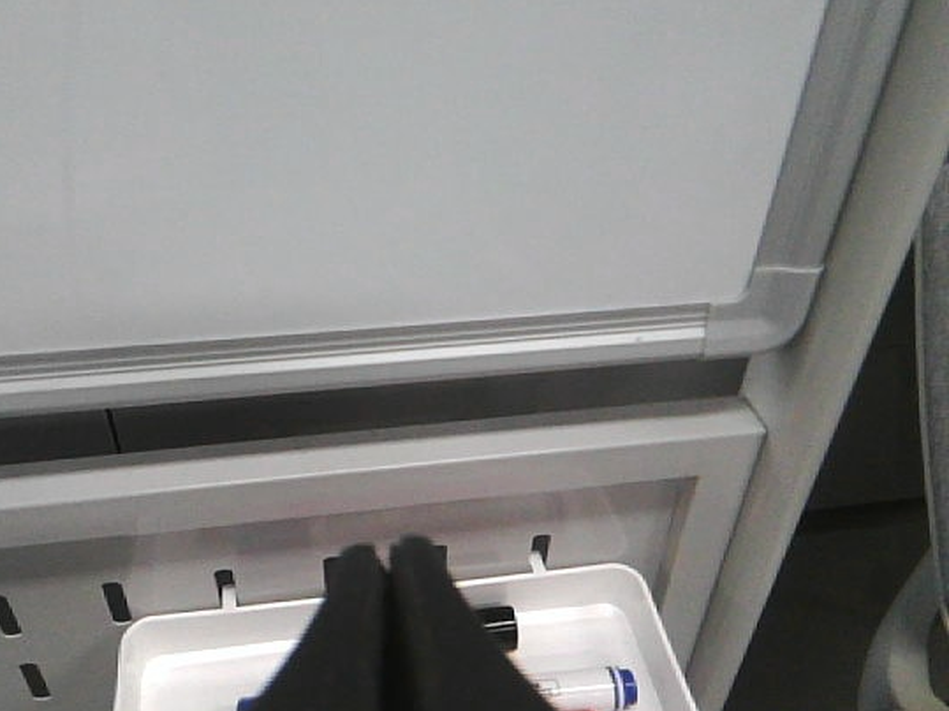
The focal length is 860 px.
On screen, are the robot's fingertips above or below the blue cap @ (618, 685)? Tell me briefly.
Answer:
The robot's fingertips appear above the blue cap @ (618, 685) in the image.
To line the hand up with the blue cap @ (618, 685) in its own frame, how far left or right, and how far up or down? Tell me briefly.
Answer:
The gripper should go 3.3in right and 5.7in down.
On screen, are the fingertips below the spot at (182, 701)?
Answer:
No.
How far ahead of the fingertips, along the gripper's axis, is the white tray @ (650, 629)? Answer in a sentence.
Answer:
Along the tool axis, the white tray @ (650, 629) sits beyond the tool tip by 6.7in.
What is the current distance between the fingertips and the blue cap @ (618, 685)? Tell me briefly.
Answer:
The blue cap @ (618, 685) sits 9.0in from the gripper's fingertips.
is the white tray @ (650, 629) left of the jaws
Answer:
No
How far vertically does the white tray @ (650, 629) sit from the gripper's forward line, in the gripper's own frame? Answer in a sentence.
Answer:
From the hand camera's perspective, the white tray @ (650, 629) is offset from the gripper centerline by 5.3in down.
